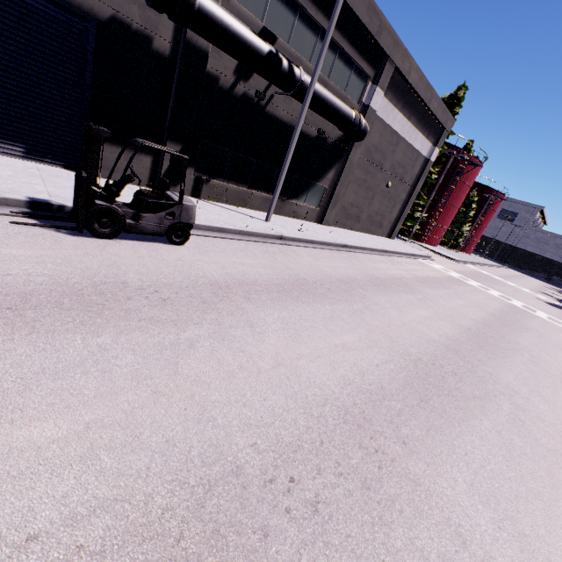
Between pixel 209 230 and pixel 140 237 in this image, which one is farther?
pixel 209 230

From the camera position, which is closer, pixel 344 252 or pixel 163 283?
pixel 163 283

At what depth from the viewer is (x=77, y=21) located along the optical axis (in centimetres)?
820

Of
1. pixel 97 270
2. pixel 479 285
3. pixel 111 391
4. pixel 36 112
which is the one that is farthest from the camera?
pixel 479 285

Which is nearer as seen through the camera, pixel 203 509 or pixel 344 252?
pixel 203 509

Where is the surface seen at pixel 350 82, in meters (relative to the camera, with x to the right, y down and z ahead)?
(3.81, -10.86, 15.34)

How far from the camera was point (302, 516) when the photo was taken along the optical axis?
2.54 metres

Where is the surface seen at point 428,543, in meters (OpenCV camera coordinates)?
(1.43, 2.53, 2.71)

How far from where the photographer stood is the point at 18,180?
7062 mm

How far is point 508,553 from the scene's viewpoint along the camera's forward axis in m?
2.88

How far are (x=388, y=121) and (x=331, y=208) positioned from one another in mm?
6881

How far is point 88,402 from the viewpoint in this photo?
2.82 meters

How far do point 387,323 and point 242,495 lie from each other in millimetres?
6017

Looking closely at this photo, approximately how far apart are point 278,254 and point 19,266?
22.9ft

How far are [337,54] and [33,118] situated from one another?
1326 centimetres

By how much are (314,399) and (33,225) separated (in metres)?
6.30

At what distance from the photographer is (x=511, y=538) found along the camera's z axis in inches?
120

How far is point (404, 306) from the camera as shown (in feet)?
31.0

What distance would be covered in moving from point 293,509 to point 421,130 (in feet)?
85.1

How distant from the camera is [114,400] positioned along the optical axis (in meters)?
2.93

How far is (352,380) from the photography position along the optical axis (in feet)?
15.3

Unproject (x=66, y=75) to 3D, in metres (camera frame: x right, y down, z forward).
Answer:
(-6.52, -6.25, 8.53)

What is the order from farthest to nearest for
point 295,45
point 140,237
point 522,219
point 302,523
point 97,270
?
point 522,219
point 295,45
point 140,237
point 97,270
point 302,523
